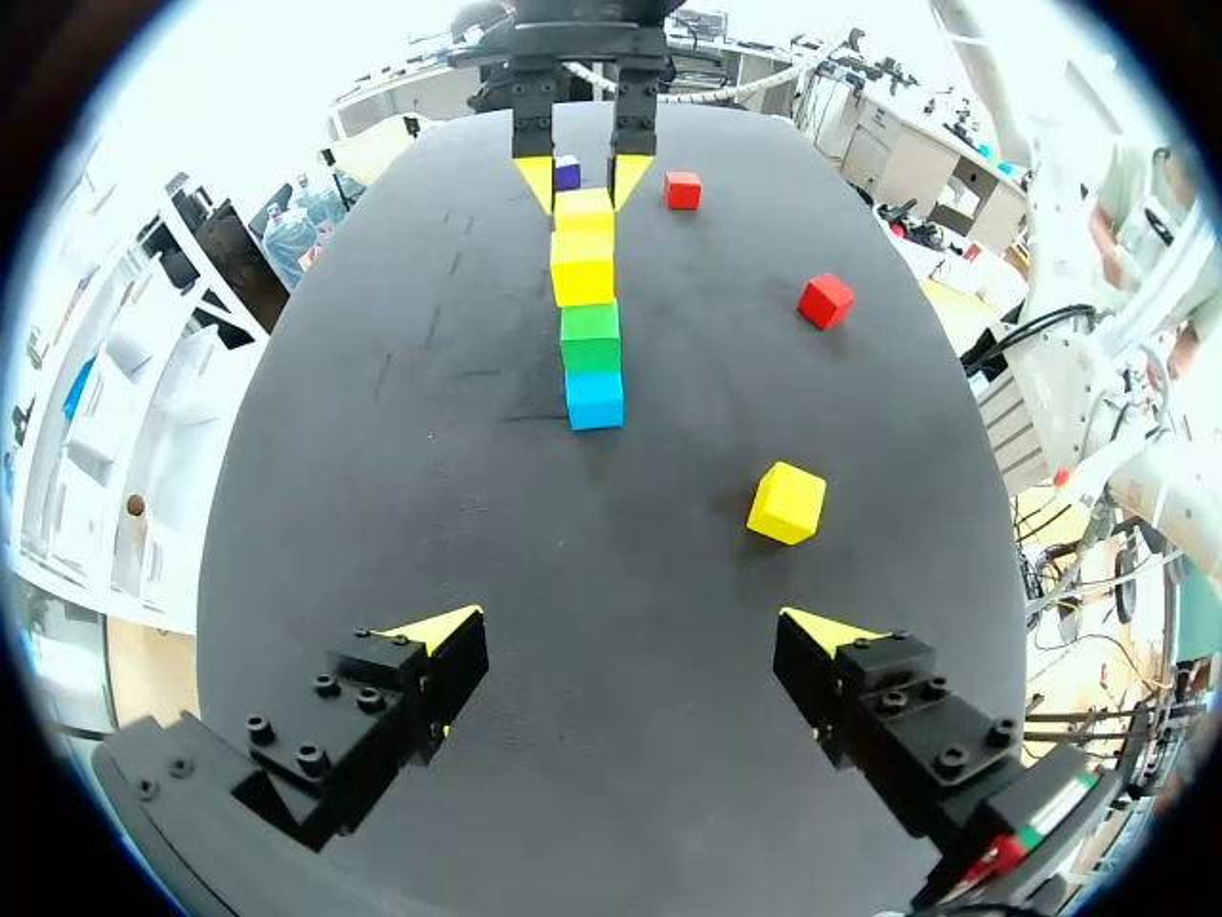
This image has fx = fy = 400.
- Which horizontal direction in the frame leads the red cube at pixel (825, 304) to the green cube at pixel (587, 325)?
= left
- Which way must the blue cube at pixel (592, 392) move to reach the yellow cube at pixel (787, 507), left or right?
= right
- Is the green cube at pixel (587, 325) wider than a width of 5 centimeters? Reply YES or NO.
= NO
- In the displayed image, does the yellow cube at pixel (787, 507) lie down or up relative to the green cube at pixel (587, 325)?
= down
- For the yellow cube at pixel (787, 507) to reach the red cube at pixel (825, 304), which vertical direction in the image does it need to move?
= up
